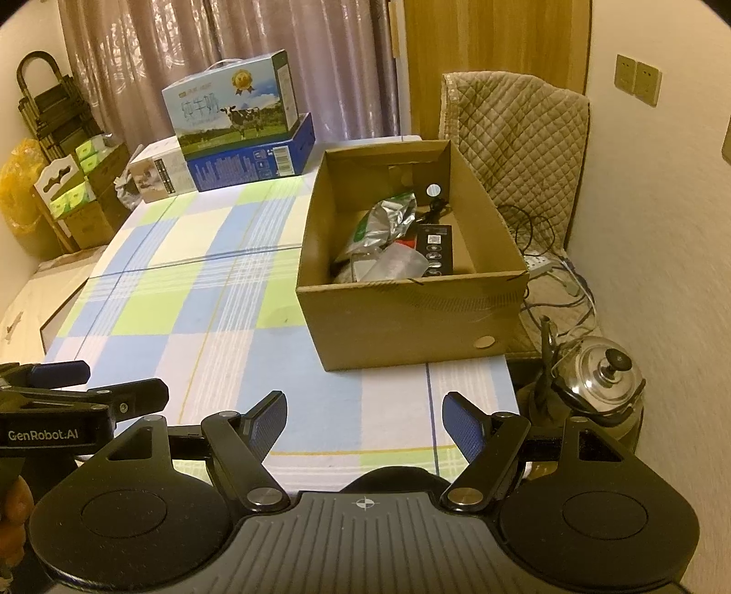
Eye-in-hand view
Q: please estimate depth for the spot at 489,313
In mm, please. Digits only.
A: 316
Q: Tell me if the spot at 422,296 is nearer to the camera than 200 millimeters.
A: No.
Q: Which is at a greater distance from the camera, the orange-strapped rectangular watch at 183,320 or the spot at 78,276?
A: Not visible.
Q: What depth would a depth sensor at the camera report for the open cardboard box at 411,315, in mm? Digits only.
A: 316
